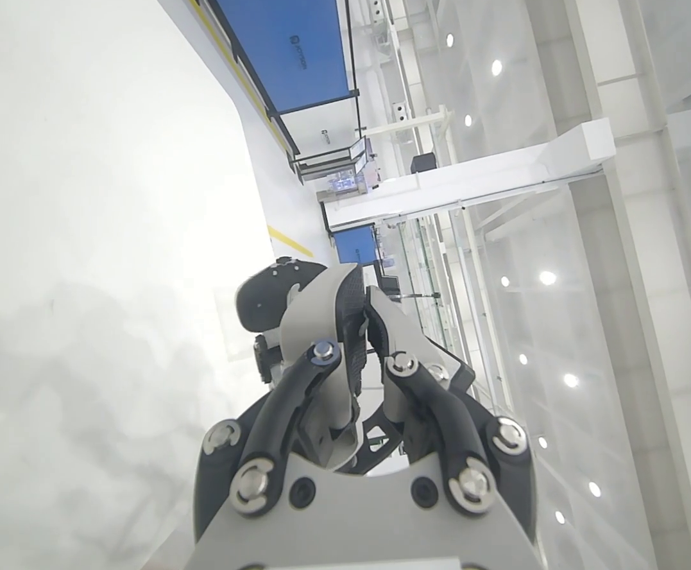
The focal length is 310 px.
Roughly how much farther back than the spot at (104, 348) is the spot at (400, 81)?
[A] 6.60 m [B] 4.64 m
B

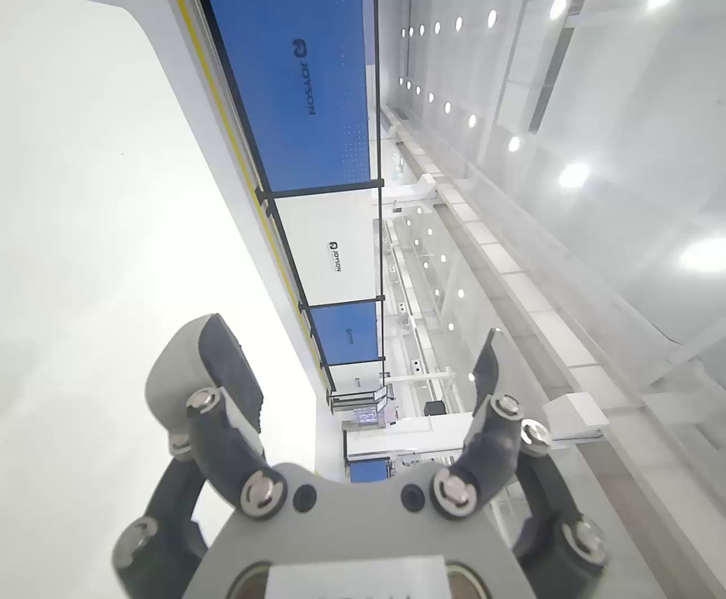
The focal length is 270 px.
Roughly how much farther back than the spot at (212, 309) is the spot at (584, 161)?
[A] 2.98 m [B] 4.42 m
A

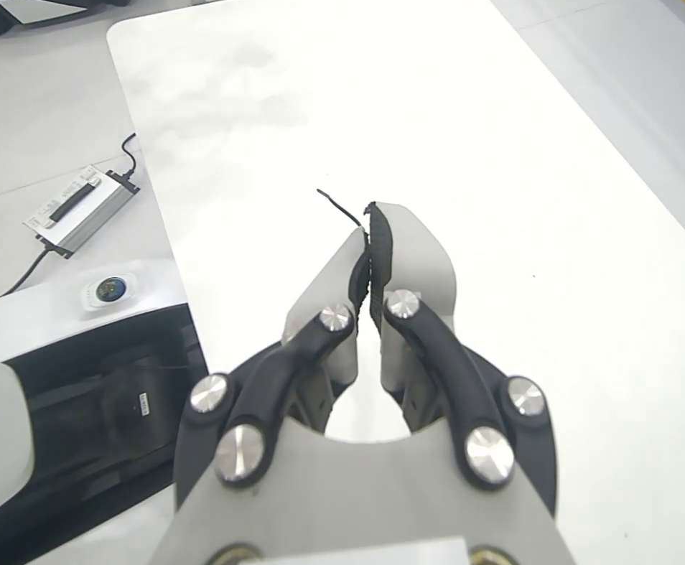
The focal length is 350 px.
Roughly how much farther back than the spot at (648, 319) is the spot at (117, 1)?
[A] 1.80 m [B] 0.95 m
B

